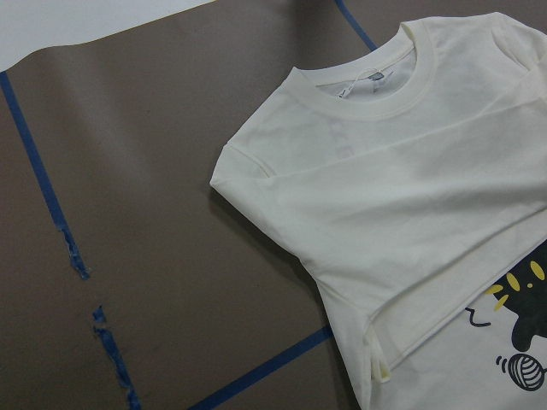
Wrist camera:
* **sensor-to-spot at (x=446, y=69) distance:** 19.0in
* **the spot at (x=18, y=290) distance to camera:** 13.5in
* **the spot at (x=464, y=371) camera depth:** 13.8in
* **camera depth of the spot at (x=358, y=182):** 16.2in
